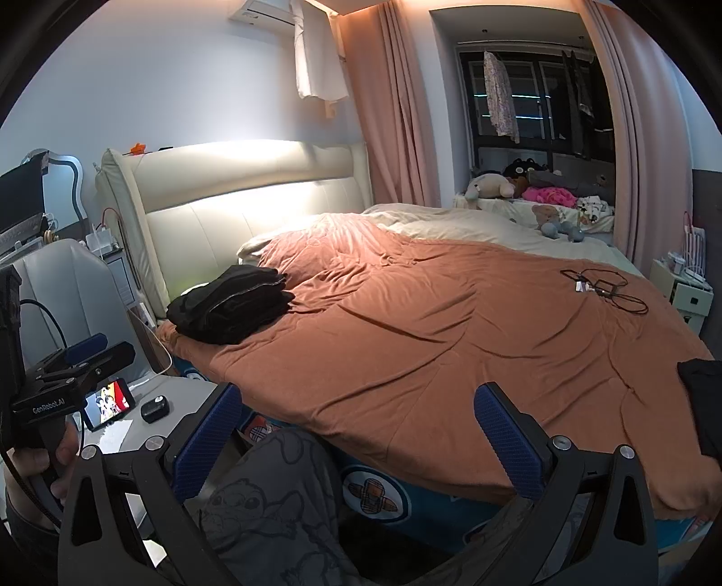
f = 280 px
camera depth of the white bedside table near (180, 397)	47.5 centimetres.
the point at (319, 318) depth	74.0 centimetres.
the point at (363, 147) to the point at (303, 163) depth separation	40.7 centimetres.
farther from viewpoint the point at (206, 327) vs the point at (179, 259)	The point at (179, 259).
